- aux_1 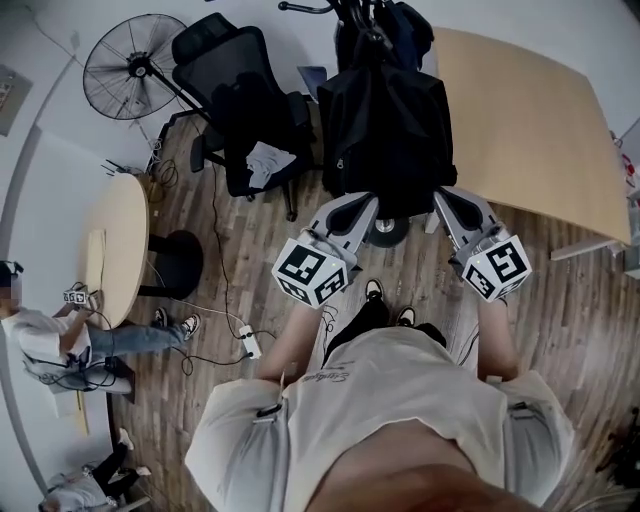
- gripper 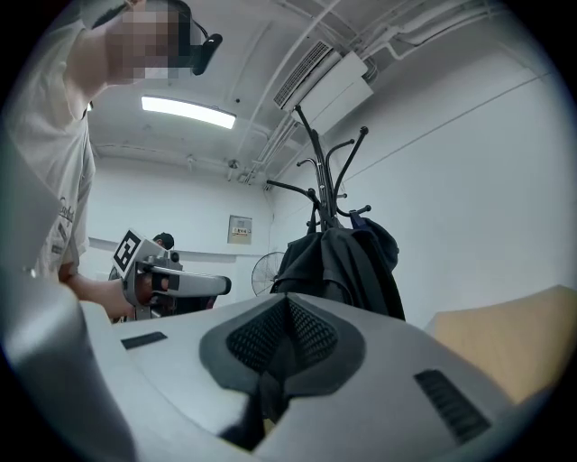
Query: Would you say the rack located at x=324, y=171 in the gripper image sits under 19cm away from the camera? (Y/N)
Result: N
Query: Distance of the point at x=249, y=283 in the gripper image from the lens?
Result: 239.7cm
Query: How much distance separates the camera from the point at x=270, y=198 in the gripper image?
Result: 303.0cm
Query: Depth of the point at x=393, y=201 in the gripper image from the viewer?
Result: 101.4cm
